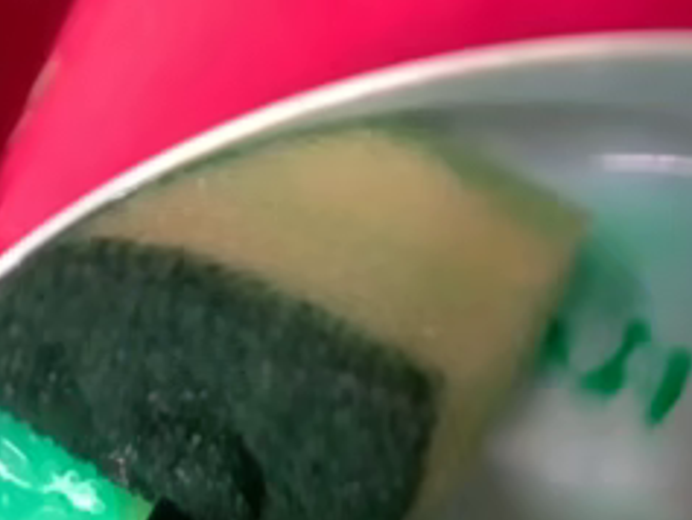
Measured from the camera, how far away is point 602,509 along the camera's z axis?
0.104m

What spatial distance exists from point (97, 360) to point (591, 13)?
0.198 feet

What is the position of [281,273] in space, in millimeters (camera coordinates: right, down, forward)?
(-5, 1, 79)

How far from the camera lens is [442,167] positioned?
8.8 centimetres

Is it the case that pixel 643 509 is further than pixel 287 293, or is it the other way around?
pixel 643 509

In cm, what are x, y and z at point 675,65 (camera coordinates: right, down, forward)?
(3.0, -1.8, 8.7)

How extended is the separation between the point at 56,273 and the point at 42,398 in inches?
0.43

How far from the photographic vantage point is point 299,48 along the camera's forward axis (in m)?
0.101

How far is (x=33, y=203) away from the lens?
0.347 ft

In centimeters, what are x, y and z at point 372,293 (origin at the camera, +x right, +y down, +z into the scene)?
(0.2, 0.3, 8.1)

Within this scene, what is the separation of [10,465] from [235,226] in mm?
37

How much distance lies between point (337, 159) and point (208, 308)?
0.018m

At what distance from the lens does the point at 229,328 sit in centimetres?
7.7

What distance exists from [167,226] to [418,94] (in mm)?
26

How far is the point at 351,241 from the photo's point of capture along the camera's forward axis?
81 millimetres

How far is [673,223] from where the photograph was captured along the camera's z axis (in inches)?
3.73

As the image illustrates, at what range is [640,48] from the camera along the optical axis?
0.282 feet

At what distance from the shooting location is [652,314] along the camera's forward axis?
9.8cm

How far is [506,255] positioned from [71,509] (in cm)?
5.0
